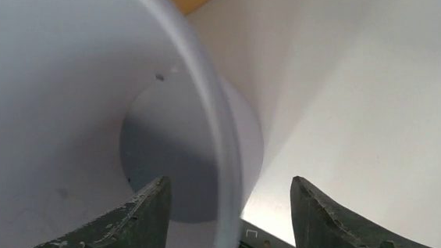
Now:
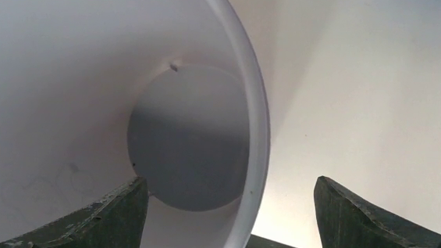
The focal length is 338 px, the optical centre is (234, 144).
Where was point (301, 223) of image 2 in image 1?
hidden
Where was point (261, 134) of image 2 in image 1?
moved
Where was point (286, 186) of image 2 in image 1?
hidden
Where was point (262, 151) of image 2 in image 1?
moved
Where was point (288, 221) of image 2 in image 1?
hidden
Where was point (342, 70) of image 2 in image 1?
[433, 93]
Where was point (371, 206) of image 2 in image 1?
on the gripper
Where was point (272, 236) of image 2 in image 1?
out of view
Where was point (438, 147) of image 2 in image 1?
out of view
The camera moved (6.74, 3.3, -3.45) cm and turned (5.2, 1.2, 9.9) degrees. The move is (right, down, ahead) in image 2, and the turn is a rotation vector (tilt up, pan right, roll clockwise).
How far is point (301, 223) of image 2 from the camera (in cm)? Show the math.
In image 1: hidden, so can't triangulate
Depth ≈ 41.9 cm
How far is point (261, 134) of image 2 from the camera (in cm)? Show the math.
In image 1: it moved, so can't triangulate
Depth ≈ 15.7 cm
